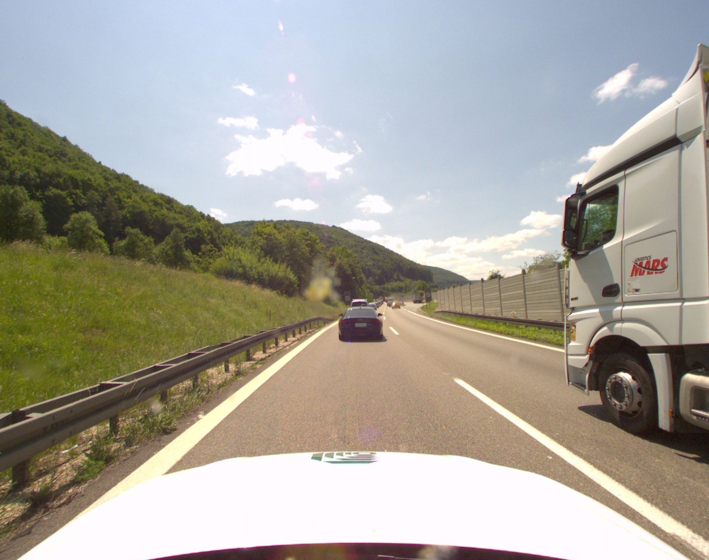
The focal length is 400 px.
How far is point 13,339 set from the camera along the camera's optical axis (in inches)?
309

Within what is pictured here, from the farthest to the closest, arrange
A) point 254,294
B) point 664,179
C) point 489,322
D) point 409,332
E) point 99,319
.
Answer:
point 254,294
point 489,322
point 409,332
point 99,319
point 664,179

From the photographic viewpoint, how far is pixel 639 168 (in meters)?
4.64

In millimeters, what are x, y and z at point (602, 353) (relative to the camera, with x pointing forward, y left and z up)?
(5121, -3103, -928)

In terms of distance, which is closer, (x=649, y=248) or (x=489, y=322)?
(x=649, y=248)

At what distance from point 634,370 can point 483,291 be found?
87.2 ft

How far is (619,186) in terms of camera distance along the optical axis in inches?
199

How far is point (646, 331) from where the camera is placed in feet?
14.4

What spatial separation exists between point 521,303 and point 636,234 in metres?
19.7

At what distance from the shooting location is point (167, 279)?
21.7 m

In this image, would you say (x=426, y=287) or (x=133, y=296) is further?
(x=426, y=287)

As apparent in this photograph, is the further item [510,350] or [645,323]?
[510,350]

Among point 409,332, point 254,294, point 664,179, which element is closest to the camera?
point 664,179

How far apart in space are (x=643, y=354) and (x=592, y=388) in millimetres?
1023

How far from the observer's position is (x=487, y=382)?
7.65m

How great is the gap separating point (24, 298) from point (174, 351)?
13.5 ft

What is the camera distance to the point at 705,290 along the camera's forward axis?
148 inches

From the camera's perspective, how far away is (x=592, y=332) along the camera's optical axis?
5.30 metres

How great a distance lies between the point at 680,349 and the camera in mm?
4024

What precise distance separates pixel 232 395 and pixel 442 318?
2971cm

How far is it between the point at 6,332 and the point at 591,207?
35.7 feet

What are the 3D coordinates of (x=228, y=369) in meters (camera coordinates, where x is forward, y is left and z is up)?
(9.30, 3.03, -2.11)

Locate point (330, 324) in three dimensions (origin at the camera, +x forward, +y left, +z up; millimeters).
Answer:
(29014, 1829, -3299)
